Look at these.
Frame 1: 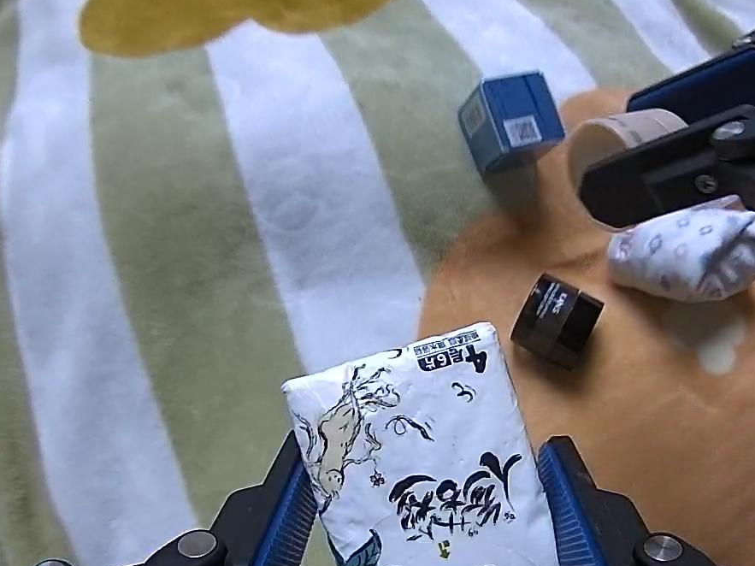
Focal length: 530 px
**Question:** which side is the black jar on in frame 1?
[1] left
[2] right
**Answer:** 2

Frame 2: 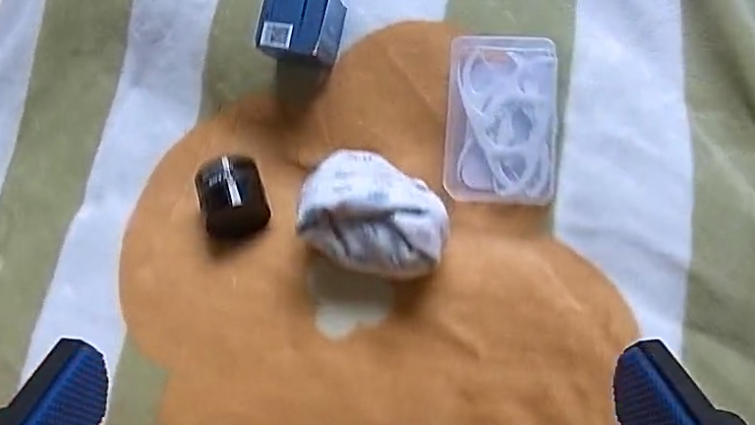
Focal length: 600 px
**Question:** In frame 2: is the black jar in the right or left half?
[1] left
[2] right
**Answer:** 1

